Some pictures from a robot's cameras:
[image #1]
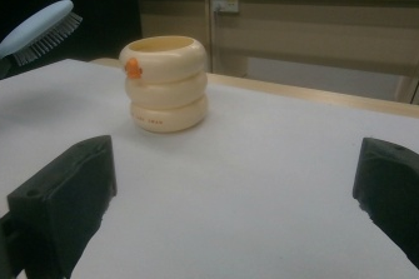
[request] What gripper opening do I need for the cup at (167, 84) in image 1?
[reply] 3.8 in
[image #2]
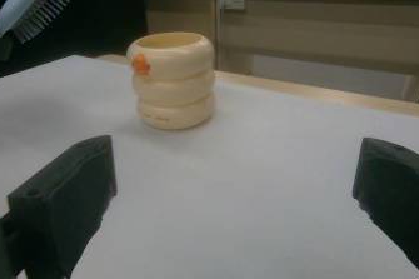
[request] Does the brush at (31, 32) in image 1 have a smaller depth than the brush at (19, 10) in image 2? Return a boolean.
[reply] False
